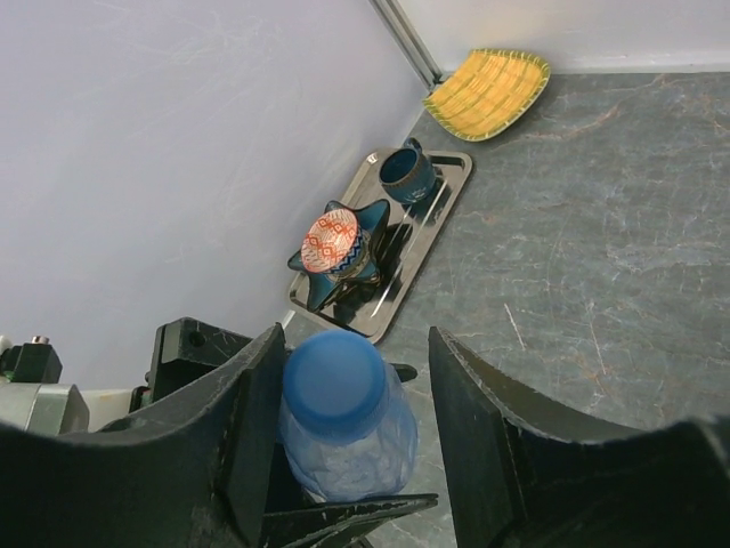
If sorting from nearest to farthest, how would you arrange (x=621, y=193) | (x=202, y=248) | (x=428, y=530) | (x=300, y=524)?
(x=300, y=524) < (x=428, y=530) < (x=621, y=193) < (x=202, y=248)

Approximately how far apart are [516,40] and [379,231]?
14.86 inches

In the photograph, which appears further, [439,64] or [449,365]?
[439,64]

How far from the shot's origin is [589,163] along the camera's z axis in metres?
0.581

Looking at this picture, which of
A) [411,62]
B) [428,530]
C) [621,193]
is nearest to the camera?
[428,530]

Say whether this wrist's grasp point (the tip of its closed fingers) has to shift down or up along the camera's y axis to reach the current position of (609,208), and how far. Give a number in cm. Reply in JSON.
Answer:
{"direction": "up", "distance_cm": 10.1}

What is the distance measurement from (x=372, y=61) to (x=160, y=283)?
543 mm

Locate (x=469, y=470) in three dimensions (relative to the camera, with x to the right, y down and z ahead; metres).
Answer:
(0.023, 0.042, 0.094)

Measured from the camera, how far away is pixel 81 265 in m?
0.627

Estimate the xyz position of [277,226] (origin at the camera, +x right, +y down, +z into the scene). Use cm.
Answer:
(-15.4, -8.7, 80.5)

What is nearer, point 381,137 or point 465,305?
point 465,305

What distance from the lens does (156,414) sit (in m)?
0.079

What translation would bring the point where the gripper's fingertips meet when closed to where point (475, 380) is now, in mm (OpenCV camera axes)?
(26, 2, -53)

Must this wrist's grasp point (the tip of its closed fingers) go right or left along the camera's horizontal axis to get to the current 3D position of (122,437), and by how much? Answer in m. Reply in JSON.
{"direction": "left", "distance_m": 0.032}

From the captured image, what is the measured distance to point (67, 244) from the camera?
0.608 m

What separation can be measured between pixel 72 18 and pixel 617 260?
0.711 meters

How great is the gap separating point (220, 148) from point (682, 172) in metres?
0.626

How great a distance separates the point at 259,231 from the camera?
0.785m

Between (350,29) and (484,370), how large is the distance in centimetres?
80.8

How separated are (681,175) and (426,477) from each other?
456 mm

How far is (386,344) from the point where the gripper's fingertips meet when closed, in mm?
503

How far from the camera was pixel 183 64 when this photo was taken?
24.73 inches

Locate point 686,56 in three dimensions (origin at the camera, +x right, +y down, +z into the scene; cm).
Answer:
(41.3, -27.9, 56.4)

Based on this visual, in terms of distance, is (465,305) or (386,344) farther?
(386,344)

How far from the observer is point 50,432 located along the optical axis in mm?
143

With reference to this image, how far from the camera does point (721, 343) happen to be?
0.412m

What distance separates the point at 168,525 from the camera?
0.206 feet
